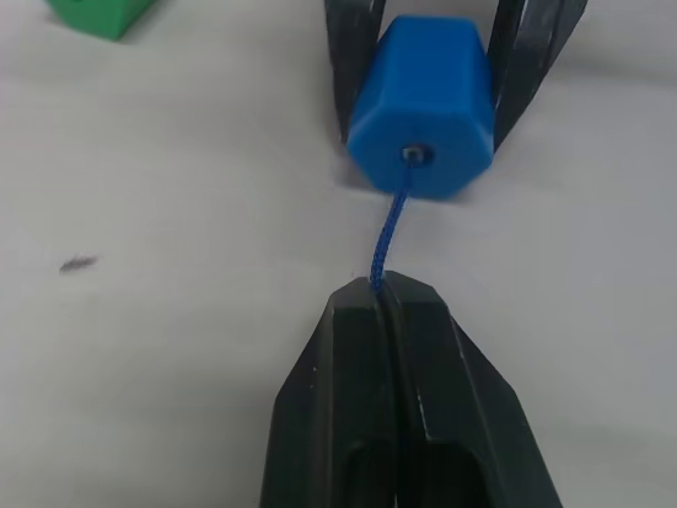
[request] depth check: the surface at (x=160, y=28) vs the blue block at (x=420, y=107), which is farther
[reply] surface at (x=160, y=28)
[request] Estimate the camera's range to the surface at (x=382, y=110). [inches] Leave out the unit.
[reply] 3.8
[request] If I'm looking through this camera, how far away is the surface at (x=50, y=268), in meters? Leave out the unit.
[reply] 0.112
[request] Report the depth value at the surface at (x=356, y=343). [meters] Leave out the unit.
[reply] 0.067
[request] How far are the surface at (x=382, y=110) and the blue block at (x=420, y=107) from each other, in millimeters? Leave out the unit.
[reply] 8
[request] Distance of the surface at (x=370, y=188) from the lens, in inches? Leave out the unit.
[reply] 4.8
